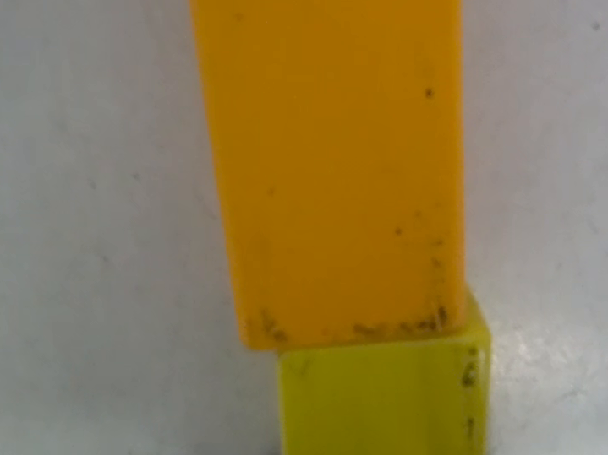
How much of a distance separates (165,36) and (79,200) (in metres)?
0.024

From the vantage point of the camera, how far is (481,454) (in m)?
0.077

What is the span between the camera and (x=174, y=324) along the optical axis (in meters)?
0.087

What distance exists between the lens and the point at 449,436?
0.076 metres

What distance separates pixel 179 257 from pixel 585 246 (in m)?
0.059

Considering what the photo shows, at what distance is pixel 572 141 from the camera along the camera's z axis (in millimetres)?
74

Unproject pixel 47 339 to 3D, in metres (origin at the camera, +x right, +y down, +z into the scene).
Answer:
(-0.036, 0.014, 0.088)

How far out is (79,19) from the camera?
0.228ft

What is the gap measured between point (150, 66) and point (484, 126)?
1.72 inches

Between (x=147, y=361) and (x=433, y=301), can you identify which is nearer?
(x=433, y=301)

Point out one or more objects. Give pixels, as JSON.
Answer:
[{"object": "amber block", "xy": [319, 12]}]

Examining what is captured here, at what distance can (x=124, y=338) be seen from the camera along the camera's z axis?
88 millimetres

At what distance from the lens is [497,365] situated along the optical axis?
0.090 metres

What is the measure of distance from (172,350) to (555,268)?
5.8 cm

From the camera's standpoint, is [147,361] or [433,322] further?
[147,361]

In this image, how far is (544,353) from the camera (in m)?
0.089

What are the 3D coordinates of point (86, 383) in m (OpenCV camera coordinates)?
(-0.031, 0.021, 0.091)
